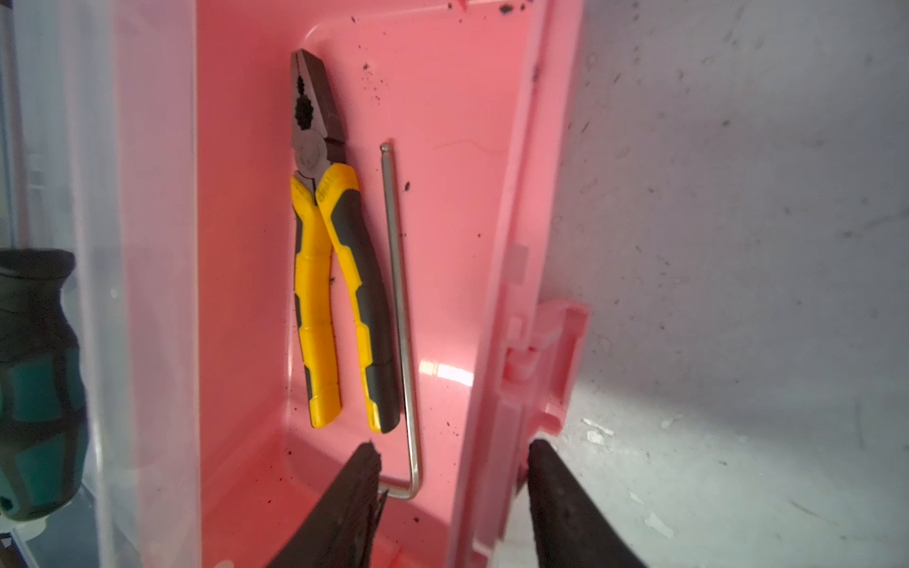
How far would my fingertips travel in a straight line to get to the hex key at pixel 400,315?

7.1 centimeters

